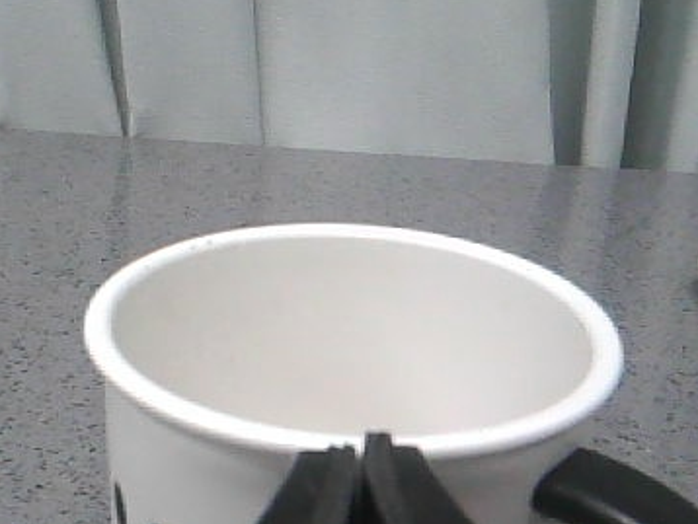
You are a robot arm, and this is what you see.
**Question:** Length of the straight line joining the surface at <515, 267> and the surface at <209, 24>?
**Answer:** 17.2 inches

**Question:** Length of the straight line joining the surface at <172, 336> and the surface at <38, 382>?
**Answer:** 5.7 inches

**Question:** Length of the straight line joining the surface at <172, 474> and the surface at <468, 133>?
**Answer:** 19.7 inches

**Question:** I want to know how far the surface at <209, 24> is from the camera.
**Answer:** 23.3 inches

**Question:** please estimate depth for the surface at <172, 336>
**Answer:** 7.7 inches

**Question:** Who's farther from the camera here, the surface at <38, 382> or the surface at <192, 73>?
**Answer:** the surface at <192, 73>

**Question:** Identify the one closer to the camera: the surface at <172, 474> or the surface at <515, 267>.
**Answer:** the surface at <172, 474>

**Question:** Is the surface at <468, 133> less than 52 inches away from where the picture was taken? (yes/no)
**Answer:** yes

